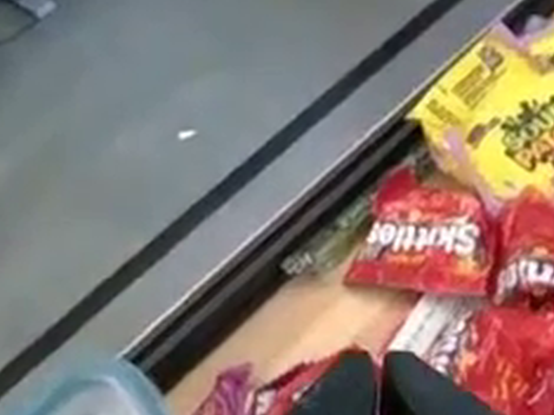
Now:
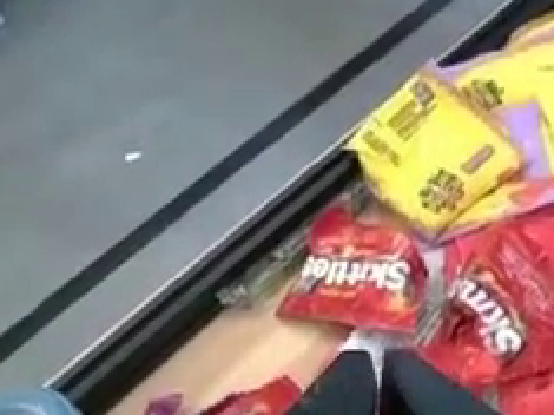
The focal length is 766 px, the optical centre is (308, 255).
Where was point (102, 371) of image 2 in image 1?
[172, 342]
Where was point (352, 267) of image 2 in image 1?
[419, 232]
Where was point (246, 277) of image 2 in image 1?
[310, 246]
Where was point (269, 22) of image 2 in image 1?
out of view
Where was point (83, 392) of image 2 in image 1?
[155, 363]
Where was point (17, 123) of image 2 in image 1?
[73, 107]
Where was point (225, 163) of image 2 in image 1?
[278, 138]
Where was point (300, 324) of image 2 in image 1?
[368, 291]
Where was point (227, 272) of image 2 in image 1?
[290, 242]
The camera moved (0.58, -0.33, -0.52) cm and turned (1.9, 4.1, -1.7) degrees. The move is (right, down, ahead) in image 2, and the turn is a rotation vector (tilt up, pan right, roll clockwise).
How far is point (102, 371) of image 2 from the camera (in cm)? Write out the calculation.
Match in image 1: (172, 342)
Lens distortion: small
Corrected for the turn = (172, 342) rotated by (-1.9, -4.1, 1.7) degrees = (111, 364)
Disparity in x = 111 − 102 = 9 px, too small to triangulate
Depth by eye ≈ 37.3 cm
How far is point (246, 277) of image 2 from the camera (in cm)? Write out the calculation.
Match in image 1: (310, 246)
Lens distortion: small
Corrected for the turn = (310, 246) rotated by (-1.9, -4.1, 1.7) degrees = (255, 271)
Disparity in x = 255 − 246 = 9 px, too small to triangulate
Depth by eye ≈ 39.9 cm
